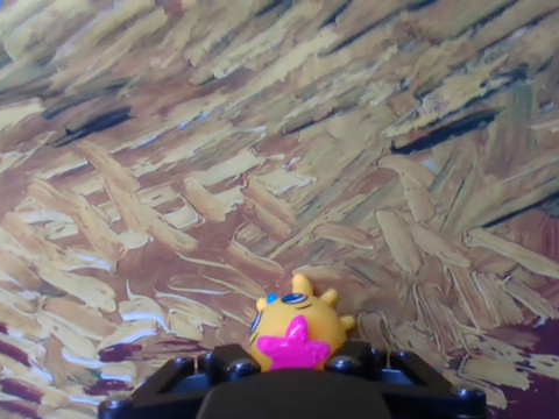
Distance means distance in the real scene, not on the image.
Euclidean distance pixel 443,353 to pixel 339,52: 18 cm
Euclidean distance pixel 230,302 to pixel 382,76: 15 cm
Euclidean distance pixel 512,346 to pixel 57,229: 26 cm
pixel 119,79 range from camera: 31 cm
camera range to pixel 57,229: 31 cm
